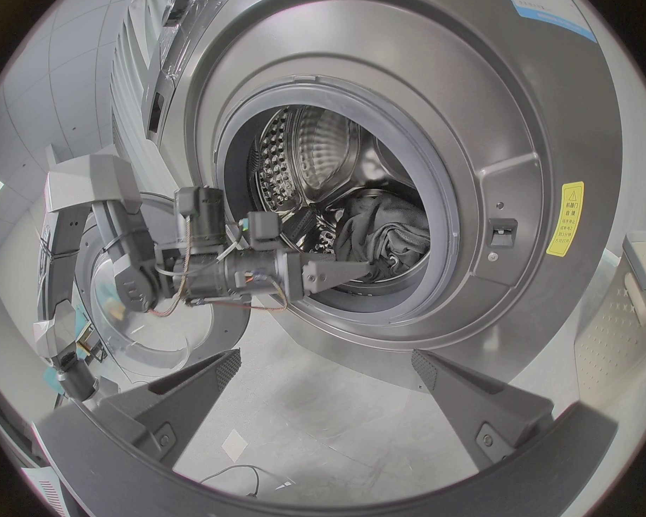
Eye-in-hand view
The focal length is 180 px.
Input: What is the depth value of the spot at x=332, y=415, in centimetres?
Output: 41.3 cm
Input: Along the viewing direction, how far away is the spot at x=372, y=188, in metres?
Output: 0.415 m
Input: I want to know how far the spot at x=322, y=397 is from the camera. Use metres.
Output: 0.467 m
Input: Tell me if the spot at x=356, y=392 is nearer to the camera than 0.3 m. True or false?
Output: False
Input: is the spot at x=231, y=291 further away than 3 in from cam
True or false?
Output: True
